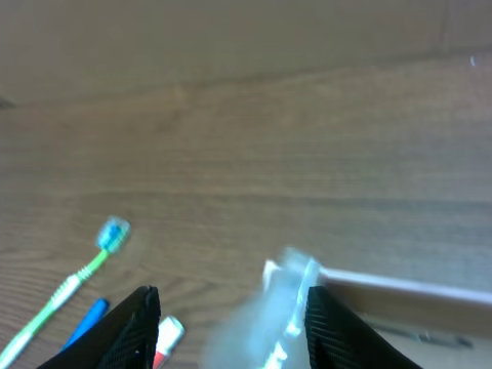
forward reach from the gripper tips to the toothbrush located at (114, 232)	8.9 inches
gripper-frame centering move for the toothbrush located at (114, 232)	left by 4.7 inches, down by 4.8 inches
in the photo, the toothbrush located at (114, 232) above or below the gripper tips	above
